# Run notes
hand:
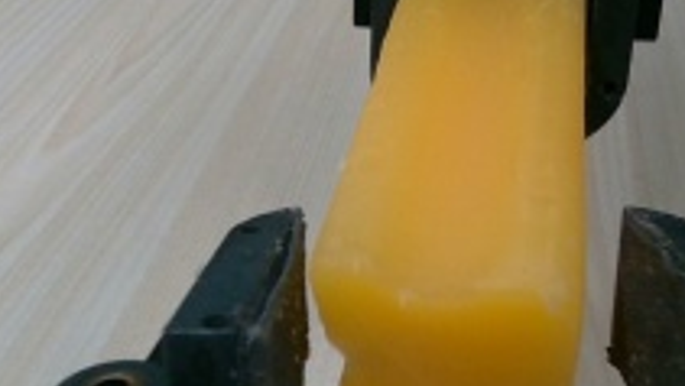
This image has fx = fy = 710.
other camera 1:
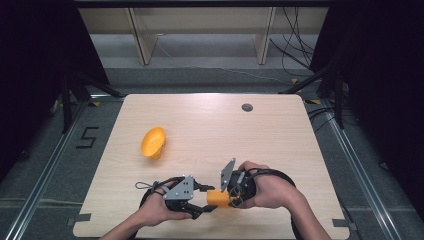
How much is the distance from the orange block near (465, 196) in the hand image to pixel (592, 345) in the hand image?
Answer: About 0.117 m.
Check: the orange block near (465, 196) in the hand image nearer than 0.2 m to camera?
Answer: Yes.
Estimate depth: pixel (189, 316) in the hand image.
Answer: About 0.076 m.
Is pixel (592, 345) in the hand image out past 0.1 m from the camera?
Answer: Yes.
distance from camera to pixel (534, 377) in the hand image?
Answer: About 0.084 m.
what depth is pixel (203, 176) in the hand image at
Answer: About 0.260 m.
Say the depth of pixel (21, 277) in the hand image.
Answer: About 0.230 m.
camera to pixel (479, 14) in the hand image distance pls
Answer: About 0.117 m.
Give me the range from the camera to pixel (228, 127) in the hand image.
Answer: About 0.281 m.
